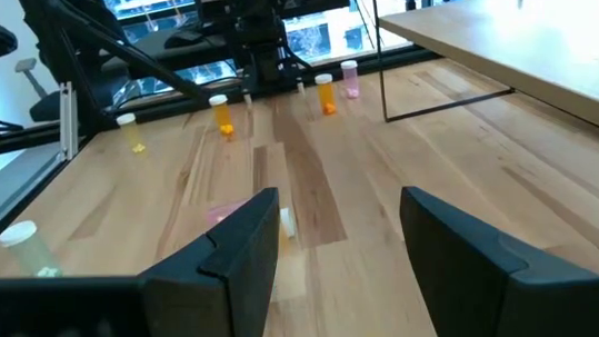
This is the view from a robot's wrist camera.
Prompt: In this image, how far are the gripper's fingertips from the white cap located at 19,233?
Response: 14 in

